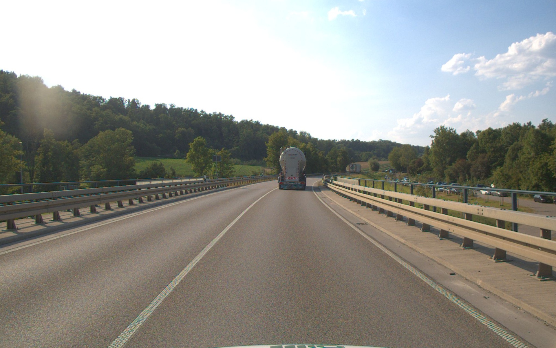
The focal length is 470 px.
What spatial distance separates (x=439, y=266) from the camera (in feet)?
26.1

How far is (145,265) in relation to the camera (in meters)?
7.74

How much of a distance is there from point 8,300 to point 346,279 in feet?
14.5

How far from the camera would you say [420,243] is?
10051mm

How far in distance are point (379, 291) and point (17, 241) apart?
806cm

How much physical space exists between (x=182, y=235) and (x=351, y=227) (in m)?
5.02

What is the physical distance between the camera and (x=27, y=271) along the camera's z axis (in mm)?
7168

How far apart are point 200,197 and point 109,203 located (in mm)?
10912

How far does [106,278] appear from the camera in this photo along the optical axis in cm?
676

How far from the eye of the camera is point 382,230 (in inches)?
508

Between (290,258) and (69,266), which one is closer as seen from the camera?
(69,266)

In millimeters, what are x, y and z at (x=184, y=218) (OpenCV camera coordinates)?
(-3266, 1506, 15575)

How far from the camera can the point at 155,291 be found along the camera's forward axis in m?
6.06

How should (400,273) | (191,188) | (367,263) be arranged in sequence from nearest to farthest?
(400,273)
(367,263)
(191,188)

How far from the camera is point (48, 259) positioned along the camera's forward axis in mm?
8274

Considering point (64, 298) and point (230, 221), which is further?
point (230, 221)

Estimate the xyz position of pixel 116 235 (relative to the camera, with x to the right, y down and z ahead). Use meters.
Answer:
(-4.03, 1.49, 11.34)

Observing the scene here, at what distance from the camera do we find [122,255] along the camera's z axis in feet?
28.4

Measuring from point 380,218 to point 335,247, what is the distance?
583 cm

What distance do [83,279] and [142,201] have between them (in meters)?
15.3

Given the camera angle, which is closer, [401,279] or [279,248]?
[401,279]

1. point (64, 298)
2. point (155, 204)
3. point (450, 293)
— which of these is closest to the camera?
point (64, 298)

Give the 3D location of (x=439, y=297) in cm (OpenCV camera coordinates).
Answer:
(202, 155, 603)
